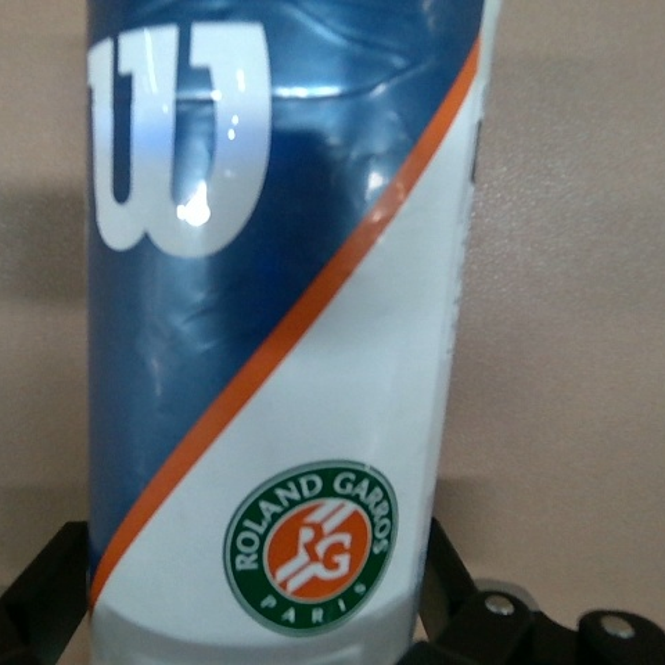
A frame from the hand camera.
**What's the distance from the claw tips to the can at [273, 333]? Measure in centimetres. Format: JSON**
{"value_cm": 10.5}

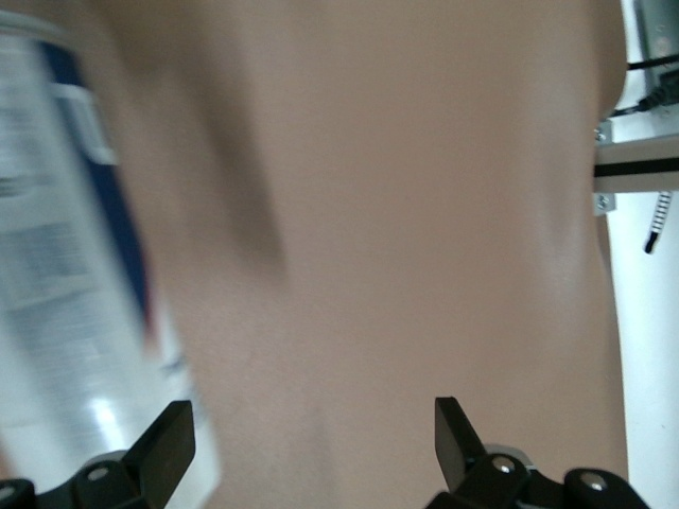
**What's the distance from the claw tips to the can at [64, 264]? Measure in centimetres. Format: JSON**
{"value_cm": 11.1}

